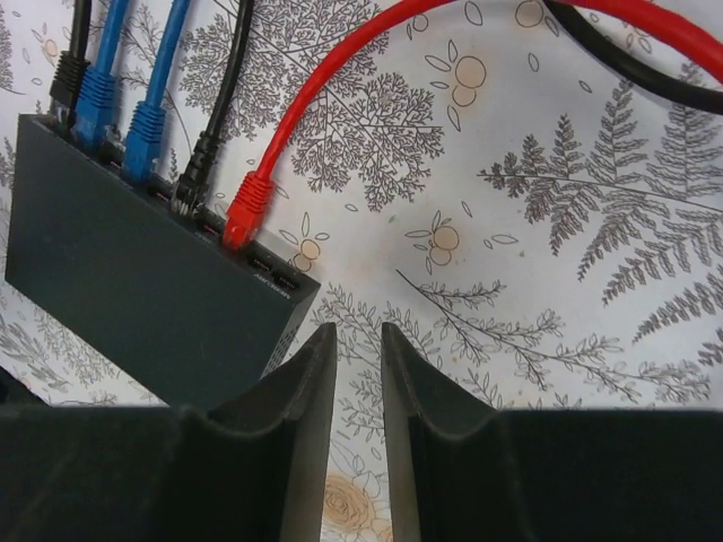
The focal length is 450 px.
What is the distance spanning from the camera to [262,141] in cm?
18.8

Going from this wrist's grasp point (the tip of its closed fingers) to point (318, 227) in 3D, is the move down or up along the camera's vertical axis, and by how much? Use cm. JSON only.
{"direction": "up", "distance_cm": 4.0}

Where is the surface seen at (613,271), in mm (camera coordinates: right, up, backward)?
(89, 2, -155)

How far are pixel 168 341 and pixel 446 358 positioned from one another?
0.13 meters

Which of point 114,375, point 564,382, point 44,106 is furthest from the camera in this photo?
point 114,375

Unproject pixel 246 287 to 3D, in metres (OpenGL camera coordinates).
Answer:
(-0.048, -0.005, -0.185)

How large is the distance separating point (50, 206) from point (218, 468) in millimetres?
223

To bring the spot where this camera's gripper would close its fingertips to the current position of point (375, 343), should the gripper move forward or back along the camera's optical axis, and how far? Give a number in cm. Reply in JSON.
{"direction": "forward", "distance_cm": 5.2}

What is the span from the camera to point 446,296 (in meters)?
0.18

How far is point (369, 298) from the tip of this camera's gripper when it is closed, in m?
0.05

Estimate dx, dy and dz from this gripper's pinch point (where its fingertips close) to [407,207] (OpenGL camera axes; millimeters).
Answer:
(19, 46, -26)

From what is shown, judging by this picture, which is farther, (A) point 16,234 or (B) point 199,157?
(A) point 16,234

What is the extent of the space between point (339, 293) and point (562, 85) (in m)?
0.12

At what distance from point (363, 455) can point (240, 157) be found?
15.7 cm

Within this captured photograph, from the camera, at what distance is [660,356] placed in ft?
0.52

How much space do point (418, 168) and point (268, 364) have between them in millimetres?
106

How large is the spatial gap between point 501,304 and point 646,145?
0.238 feet

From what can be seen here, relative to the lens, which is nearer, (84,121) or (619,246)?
(619,246)

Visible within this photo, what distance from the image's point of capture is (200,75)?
189mm

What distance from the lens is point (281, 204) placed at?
0.20m

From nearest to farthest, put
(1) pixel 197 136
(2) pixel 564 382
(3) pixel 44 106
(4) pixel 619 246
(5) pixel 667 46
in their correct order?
(5) pixel 667 46, (4) pixel 619 246, (2) pixel 564 382, (1) pixel 197 136, (3) pixel 44 106

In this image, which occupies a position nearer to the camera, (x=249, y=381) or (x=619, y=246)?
(x=619, y=246)

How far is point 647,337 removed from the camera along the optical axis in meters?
0.16

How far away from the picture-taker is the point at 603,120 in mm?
142

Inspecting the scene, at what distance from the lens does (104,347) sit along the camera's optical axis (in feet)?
0.76

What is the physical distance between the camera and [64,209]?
0.21m

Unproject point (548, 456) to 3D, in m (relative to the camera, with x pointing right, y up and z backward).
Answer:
(0.014, -0.013, -0.032)
